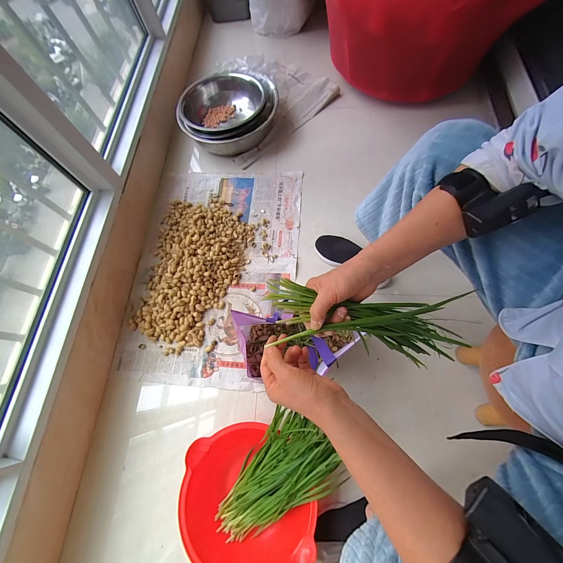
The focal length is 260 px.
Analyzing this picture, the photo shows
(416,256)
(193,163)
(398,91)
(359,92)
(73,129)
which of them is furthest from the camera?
(193,163)

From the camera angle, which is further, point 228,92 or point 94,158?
point 228,92

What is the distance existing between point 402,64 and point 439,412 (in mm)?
1095

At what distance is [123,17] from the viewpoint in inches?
36.64

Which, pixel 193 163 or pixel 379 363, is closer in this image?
pixel 379 363

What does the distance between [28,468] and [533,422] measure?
3.026 feet

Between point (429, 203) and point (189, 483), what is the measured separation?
2.403ft

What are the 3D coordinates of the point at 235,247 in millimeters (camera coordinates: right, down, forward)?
(-156, -114, 876)

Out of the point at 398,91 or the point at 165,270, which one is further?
the point at 398,91

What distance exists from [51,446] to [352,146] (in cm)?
129.3

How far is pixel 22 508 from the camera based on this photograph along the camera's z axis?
0.56 metres

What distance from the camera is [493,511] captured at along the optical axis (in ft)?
0.66

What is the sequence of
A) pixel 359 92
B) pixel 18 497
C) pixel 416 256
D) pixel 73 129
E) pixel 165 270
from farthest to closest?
pixel 359 92 → pixel 165 270 → pixel 73 129 → pixel 18 497 → pixel 416 256

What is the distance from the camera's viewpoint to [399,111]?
41.07 inches

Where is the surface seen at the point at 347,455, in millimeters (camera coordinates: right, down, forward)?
(65, 170, 255)

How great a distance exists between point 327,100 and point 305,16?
615mm

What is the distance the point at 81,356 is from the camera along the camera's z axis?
0.71 m

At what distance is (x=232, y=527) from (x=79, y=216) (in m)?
0.92

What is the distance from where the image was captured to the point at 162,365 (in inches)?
30.25

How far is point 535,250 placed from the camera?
1.166 ft

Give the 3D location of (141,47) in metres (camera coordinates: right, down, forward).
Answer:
(-0.551, -0.921, 1.023)

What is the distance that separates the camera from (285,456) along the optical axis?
1.918ft

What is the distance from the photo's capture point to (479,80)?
3.227ft
